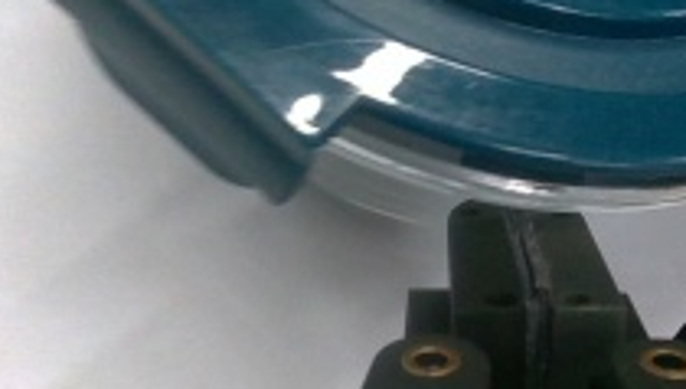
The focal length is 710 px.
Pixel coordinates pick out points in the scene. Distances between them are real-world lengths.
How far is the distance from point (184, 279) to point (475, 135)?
0.077m

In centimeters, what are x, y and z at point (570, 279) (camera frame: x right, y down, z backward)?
(2.8, 1.0, -8.3)

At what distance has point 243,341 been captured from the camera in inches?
5.26

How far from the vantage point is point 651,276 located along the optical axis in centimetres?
15.6

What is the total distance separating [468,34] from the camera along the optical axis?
8.3 centimetres

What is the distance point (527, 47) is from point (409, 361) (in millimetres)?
39

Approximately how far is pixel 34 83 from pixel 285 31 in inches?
3.46

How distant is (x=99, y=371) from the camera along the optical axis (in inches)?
5.10

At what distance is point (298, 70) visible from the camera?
7.7 centimetres

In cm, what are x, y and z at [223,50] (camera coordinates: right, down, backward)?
(-1.2, -1.4, -7.7)

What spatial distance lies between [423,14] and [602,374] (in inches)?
1.79

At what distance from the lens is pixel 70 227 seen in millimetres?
139

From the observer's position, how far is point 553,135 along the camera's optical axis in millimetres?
79

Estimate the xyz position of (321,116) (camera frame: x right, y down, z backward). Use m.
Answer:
(-0.002, -0.008, -0.076)

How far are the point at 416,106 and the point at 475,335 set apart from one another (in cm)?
2.7

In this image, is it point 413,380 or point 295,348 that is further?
point 295,348

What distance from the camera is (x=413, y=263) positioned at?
5.39 inches

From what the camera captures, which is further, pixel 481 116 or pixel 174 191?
pixel 174 191

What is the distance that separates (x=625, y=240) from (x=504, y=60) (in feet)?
0.309

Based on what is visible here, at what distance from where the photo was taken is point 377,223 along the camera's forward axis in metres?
0.141
